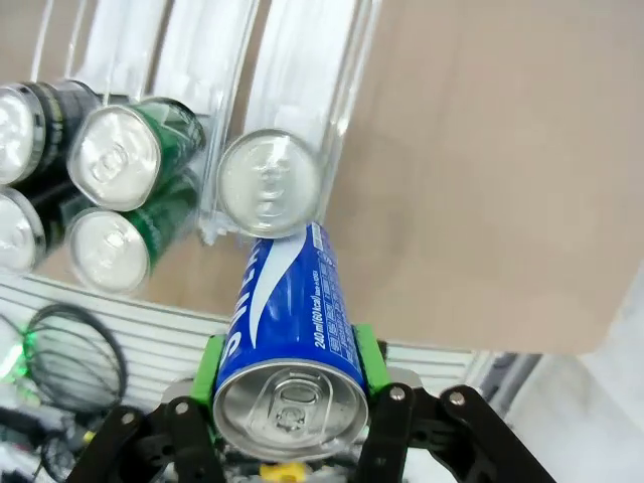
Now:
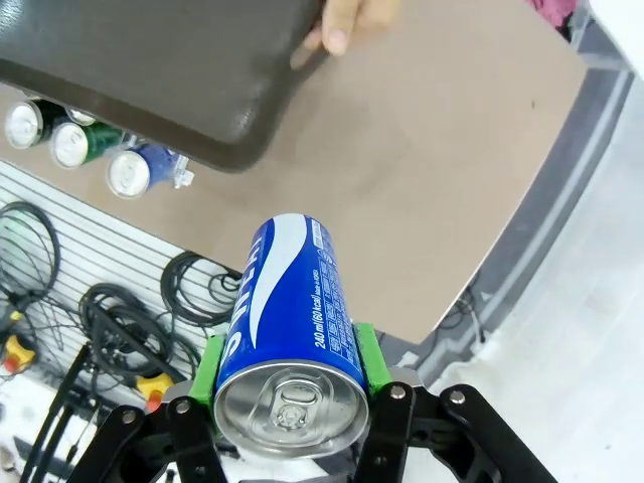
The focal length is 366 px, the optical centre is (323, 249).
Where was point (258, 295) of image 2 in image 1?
moved
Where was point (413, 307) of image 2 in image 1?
[588, 317]
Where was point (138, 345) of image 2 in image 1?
hidden
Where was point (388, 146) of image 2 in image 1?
[560, 131]
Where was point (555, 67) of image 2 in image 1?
out of view
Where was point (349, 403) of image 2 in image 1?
moved
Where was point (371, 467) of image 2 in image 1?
on the gripper
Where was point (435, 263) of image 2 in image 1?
[608, 261]
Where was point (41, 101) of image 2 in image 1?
[27, 179]
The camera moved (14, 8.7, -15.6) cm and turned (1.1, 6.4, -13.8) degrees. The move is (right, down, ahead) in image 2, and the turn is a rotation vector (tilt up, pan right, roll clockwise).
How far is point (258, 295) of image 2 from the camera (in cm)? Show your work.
Same point in image 1: it moved, so can't triangulate
Estimated depth ≈ 13.2 cm
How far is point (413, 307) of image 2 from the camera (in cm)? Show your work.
Same point in image 1: (588, 317)
Lens distortion: too large to triangulate
Estimated depth ≈ 60.9 cm
